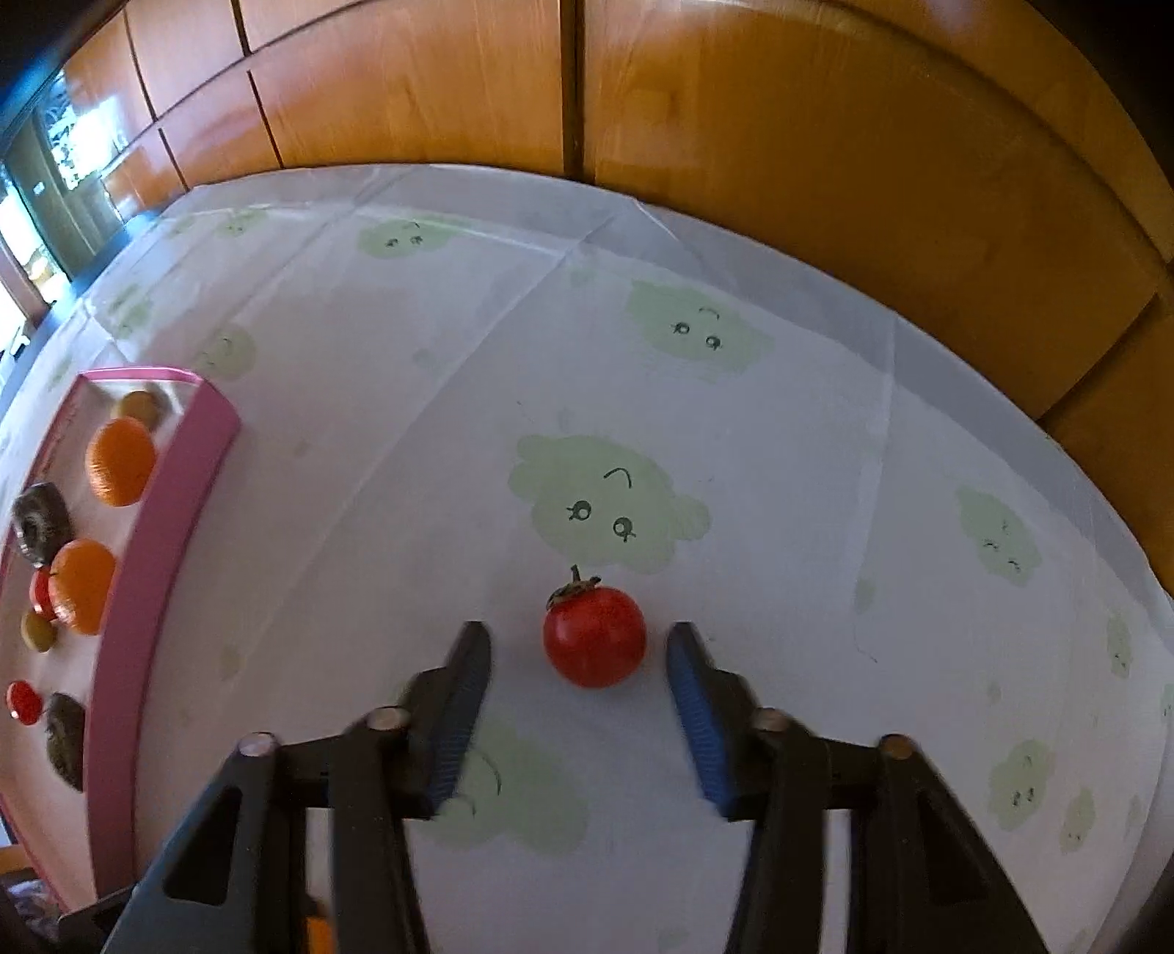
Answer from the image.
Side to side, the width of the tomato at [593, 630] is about 1.1 inches.
